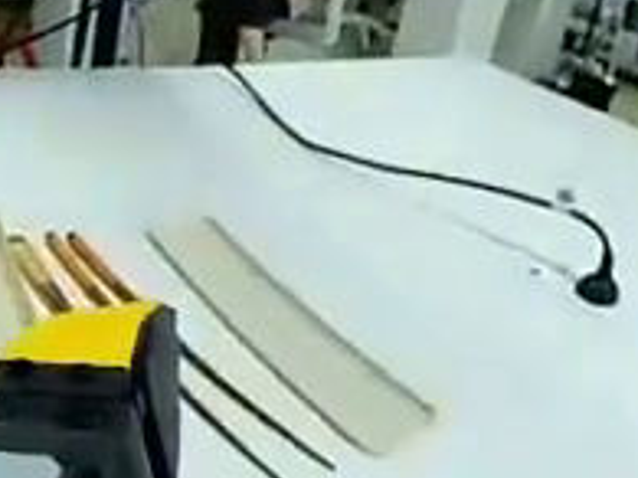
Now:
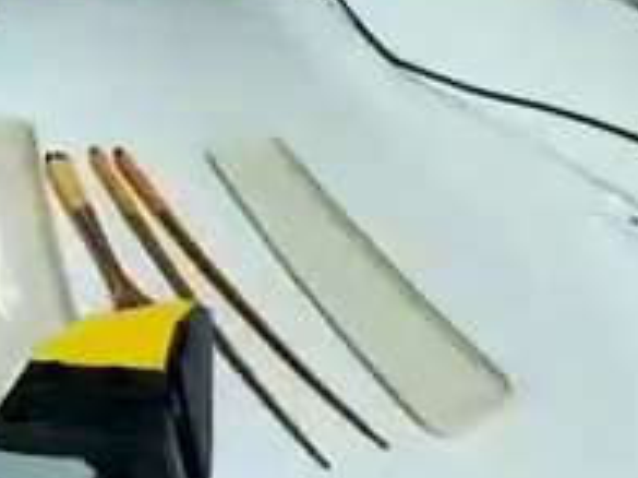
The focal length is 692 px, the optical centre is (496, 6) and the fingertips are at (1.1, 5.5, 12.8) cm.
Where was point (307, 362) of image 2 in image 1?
[255, 401]
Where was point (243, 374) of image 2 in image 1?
[201, 413]
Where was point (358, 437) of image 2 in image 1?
[306, 460]
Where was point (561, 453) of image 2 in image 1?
[484, 466]
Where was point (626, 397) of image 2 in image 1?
[539, 419]
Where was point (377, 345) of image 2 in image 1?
[314, 385]
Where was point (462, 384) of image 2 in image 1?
[392, 414]
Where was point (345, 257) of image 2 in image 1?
[279, 314]
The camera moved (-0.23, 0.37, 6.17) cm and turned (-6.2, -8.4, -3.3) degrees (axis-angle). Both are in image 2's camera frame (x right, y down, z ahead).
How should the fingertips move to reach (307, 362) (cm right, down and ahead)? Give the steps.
In image 1: (255, 401)
Lens distortion: too large to triangulate
Estimated depth ≈ 28.0 cm
Right of the camera ≈ -8.7 cm
Down from the camera ≈ 16.4 cm
Offset = (right, down, depth) - fingertips = (-8.7, 16.4, 28.0) - (1.1, 5.5, 12.8) = (-9.8, 10.9, 15.2) cm
Between the fingers? no
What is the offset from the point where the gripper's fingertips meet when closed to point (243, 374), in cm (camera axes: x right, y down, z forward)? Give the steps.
In image 1: (201, 413)
Lens distortion: too large to triangulate
Estimated depth ≈ 25.7 cm
Right of the camera ≈ -11.0 cm
Down from the camera ≈ 16.1 cm
Offset = (right, down, depth) - fingertips = (-11.0, 16.1, 25.7) - (1.1, 5.5, 12.8) = (-12.1, 10.6, 12.9) cm
Between the fingers? no
